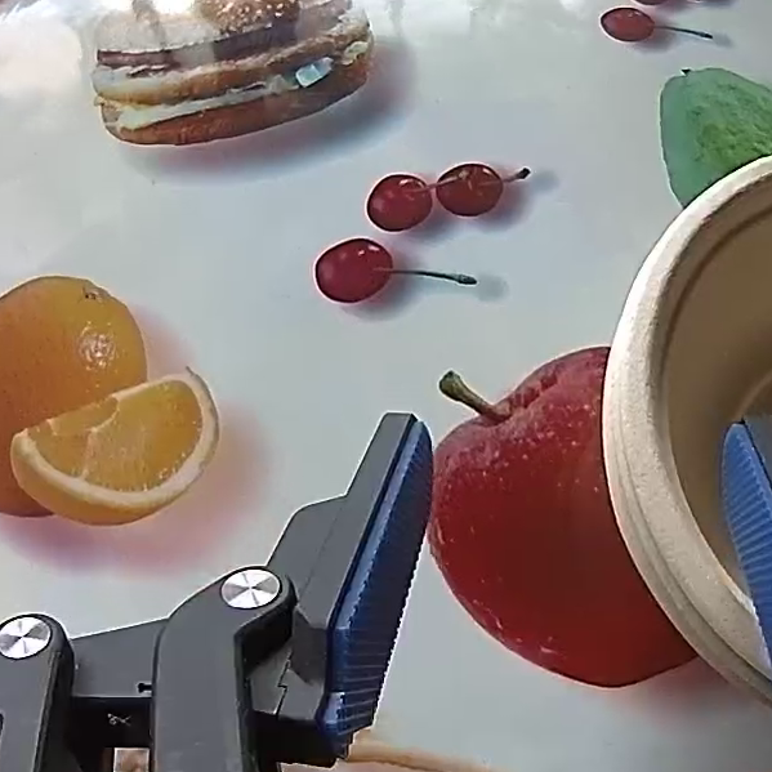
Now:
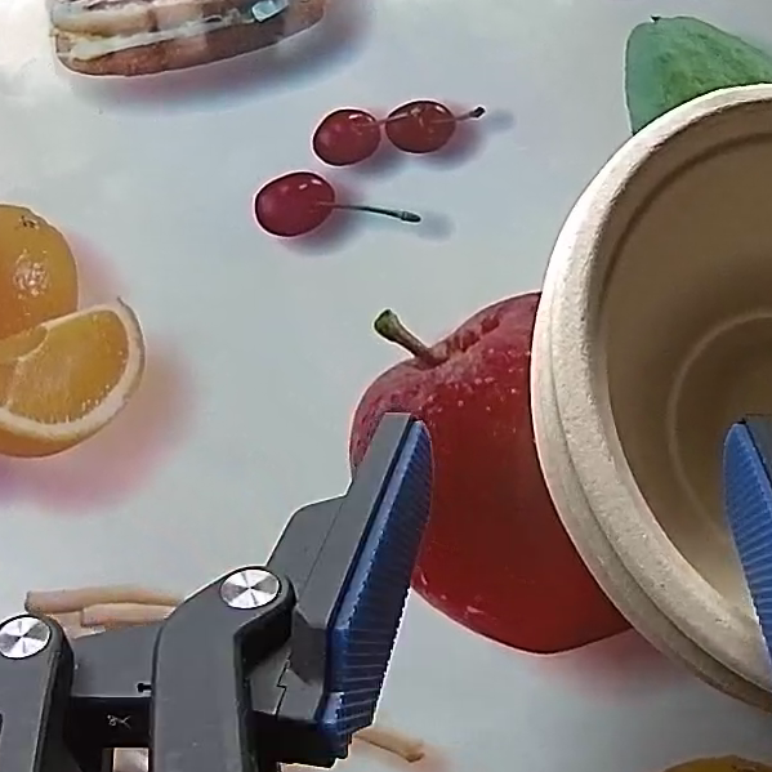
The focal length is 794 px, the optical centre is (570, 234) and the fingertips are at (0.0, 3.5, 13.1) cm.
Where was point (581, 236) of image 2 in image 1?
[643, 306]
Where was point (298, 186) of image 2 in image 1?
[356, 252]
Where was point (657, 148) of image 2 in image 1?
[711, 217]
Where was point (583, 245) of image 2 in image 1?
[644, 315]
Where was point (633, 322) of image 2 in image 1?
[692, 379]
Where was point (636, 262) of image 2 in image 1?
[692, 323]
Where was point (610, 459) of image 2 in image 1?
[675, 506]
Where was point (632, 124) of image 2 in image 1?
[671, 180]
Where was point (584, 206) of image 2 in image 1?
[645, 277]
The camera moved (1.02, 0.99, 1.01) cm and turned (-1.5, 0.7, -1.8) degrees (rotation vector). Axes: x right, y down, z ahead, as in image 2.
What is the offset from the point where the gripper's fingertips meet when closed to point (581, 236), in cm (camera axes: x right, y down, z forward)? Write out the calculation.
In image 1: (643, 306)
Lens distortion: small
Without the rotation = (643, 306) rotated by (1.5, -0.7, 1.8) degrees = (631, 287)
Disparity in y = 287 - 236 = 51 px
Pixels from centre = 287 - 234 = 53 px
Depth = (focal length × move down - pixels from centre × move ahead) / disparity = (794 × 0.99 - 53 × 1.01) / 51 = (786.06 - 53.53) / 51 = 732.53 / 51 = 14.4 cm
Right of the camera = (x - centre x) × depth / focal length = (581 - 570) × 14.4 / 794 = 0.2 cm
Down from the camera = (y - centre y) × depth / focal length = (236 - 234) × 14.4 / 794 = 0.0 cm
Offset = (right, down, depth) - fingertips = (0.2, 0.0, 14.4) - (0.0, 3.5, 13.1) = (0.2, -3.5, 1.3) cm
Between the fingers? no
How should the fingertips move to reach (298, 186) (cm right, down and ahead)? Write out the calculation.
In image 1: (356, 252)
Lens distortion: too large to triangulate
Depth ≈ 19.6 cm
Right of the camera ≈ -7.0 cm
Down from the camera ≈ -1.2 cm
Offset = (right, down, depth) - fingertips = (-7.0, -1.2, 19.6) - (0.0, 3.5, 13.1) = (-7.0, -4.7, 6.5) cm
Between the fingers? no
